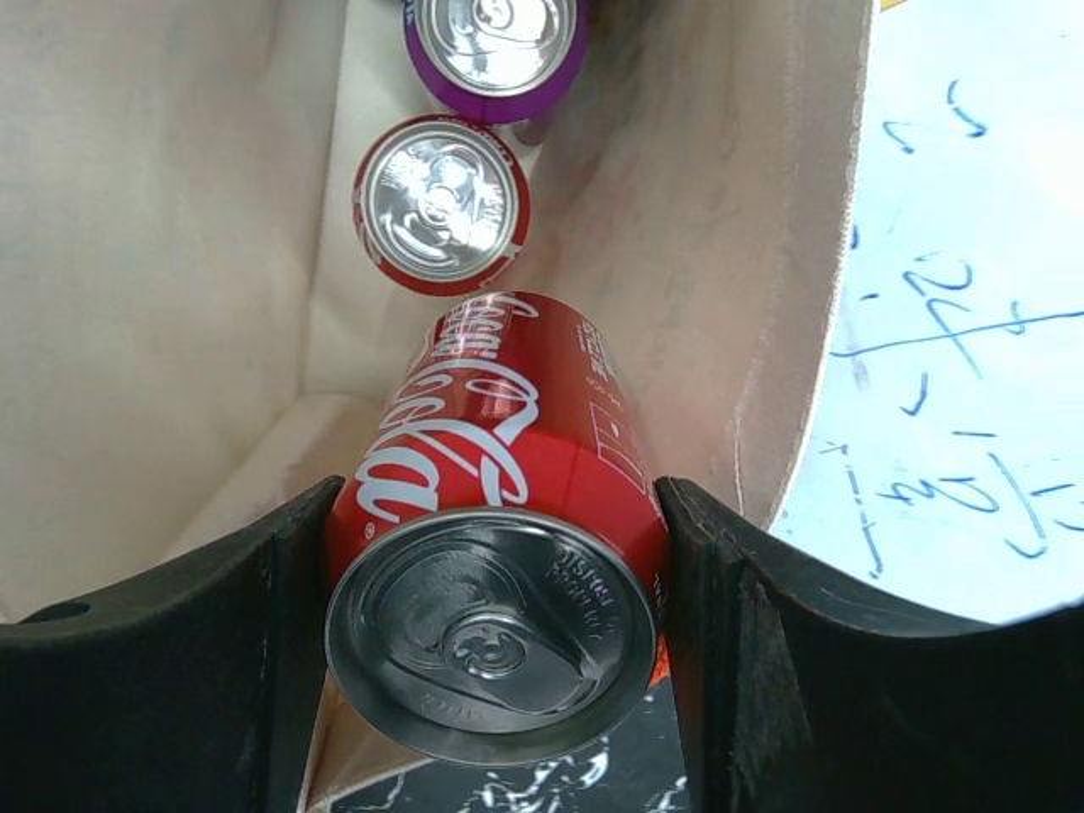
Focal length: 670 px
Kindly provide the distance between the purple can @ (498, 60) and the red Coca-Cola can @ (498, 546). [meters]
Close to 0.187 meters.

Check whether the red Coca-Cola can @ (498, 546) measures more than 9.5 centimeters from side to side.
Nope.

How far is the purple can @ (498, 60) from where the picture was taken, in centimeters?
Somewhere near 22.5 centimeters.

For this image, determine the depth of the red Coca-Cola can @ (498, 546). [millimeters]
101 millimeters or so.

